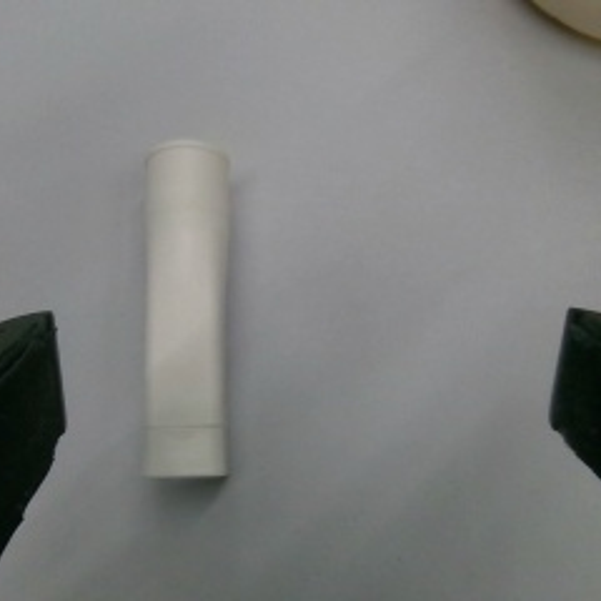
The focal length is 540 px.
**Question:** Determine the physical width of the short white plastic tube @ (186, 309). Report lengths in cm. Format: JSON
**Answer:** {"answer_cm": 2.0}

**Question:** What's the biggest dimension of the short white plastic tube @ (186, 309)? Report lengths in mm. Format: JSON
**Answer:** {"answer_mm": 87}

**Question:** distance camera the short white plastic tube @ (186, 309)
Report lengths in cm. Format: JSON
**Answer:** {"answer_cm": 13.8}

